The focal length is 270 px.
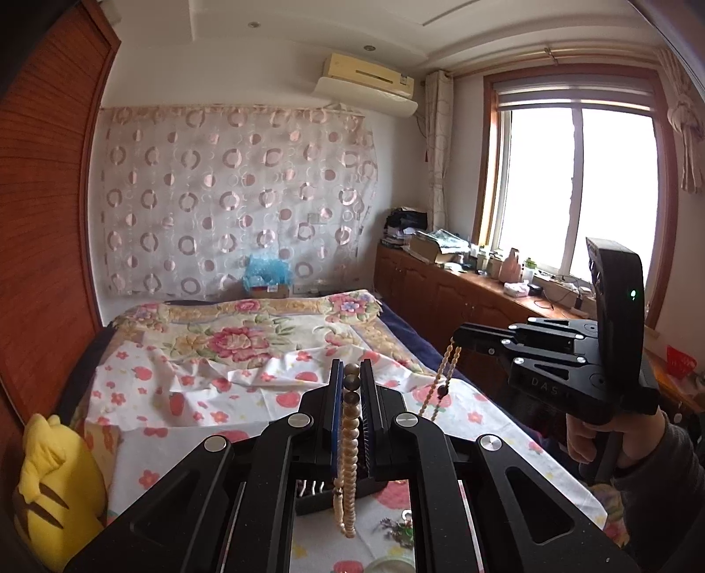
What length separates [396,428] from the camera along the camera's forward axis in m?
0.077

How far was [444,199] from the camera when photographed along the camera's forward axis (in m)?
2.100

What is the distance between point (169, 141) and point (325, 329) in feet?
5.676

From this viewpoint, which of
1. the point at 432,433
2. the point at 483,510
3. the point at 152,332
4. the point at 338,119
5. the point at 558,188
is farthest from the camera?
the point at 338,119

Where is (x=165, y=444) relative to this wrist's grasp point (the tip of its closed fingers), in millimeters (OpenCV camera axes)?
(-285, 185, 166)

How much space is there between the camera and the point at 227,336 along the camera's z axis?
1.113 meters

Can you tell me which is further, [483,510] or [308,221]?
[308,221]

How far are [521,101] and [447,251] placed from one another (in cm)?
138.7

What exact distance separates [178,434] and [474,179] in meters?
2.268

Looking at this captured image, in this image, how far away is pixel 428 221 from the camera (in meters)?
2.174

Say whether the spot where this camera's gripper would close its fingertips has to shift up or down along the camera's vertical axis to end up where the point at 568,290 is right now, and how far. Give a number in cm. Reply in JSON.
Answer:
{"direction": "up", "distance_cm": 9.0}

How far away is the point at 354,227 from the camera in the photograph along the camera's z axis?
2.215m

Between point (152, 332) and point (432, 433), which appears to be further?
point (152, 332)

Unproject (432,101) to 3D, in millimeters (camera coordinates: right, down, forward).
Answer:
(694, -1703, 1790)

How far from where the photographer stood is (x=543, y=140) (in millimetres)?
1335

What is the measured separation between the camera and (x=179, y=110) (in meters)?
1.293

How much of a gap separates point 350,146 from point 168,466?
225.4cm

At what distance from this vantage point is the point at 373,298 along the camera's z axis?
1.568 m

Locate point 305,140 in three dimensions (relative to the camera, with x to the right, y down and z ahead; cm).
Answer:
(-35.5, -121.7, 180.1)

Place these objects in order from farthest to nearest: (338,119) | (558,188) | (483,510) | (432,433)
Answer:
(338,119) → (558,188) → (432,433) → (483,510)

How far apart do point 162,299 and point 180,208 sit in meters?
0.713

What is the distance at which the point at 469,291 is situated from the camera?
1545 millimetres

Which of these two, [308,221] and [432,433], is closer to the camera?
[432,433]

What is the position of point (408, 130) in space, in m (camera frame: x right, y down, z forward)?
(0.520, -1.554, 2.098)

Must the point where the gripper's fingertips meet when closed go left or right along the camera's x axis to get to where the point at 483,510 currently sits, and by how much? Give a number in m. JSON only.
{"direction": "right", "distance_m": 0.033}

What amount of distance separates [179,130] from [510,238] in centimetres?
259.2

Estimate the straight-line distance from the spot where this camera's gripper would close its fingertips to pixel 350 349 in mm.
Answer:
902
